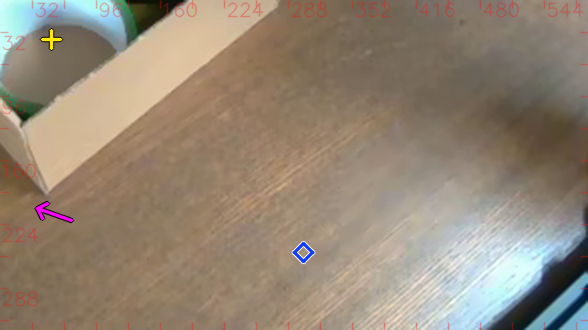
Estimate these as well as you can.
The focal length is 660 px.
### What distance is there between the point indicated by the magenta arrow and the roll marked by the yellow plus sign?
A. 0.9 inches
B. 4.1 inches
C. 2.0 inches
B. 4.1 inches

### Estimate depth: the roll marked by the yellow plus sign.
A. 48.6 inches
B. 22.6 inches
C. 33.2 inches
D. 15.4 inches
D. 15.4 inches

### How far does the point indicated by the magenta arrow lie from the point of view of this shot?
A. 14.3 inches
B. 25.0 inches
A. 14.3 inches

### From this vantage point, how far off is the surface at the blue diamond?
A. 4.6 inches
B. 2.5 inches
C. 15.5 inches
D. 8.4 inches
C. 15.5 inches

